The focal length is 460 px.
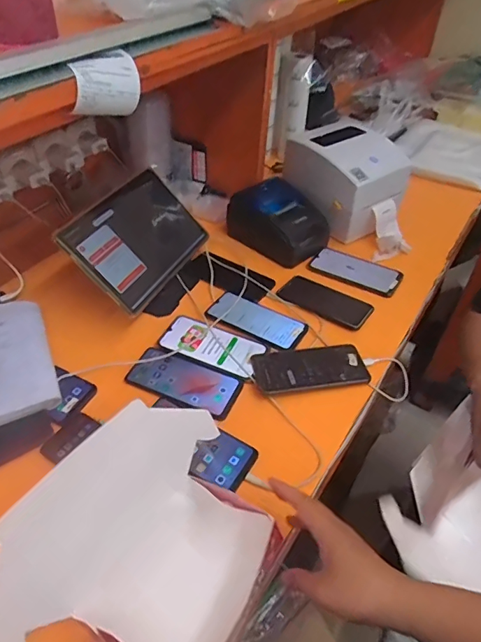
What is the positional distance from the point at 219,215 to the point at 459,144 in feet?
2.344

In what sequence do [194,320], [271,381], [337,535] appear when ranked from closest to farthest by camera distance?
[337,535], [271,381], [194,320]

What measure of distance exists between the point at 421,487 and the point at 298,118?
882 mm

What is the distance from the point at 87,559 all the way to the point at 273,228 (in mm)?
622

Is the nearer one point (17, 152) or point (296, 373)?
point (296, 373)

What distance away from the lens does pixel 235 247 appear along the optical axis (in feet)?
3.012

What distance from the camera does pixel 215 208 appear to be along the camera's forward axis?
40.56 inches

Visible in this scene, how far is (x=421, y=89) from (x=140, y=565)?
55.35 inches

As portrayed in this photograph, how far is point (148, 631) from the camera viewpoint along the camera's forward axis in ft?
1.430

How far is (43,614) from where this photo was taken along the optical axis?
1.334ft

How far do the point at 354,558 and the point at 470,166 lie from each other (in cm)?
108.9

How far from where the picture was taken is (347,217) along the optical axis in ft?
3.012

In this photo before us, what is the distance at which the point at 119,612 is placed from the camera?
43.5 centimetres

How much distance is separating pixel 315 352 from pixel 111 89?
444 millimetres

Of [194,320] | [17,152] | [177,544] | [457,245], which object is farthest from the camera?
[457,245]

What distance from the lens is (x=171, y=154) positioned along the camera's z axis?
1030 millimetres

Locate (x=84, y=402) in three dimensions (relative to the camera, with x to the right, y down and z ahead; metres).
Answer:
(-0.219, 0.115, 0.654)

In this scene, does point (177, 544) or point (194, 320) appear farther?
point (194, 320)

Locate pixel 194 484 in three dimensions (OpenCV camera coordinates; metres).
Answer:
(-0.051, 0.180, 0.511)

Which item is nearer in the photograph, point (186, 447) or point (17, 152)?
point (186, 447)

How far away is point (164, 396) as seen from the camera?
659 millimetres

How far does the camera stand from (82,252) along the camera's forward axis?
686 mm

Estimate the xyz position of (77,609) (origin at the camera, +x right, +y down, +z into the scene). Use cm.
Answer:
(-14.8, 26.2, 42.2)
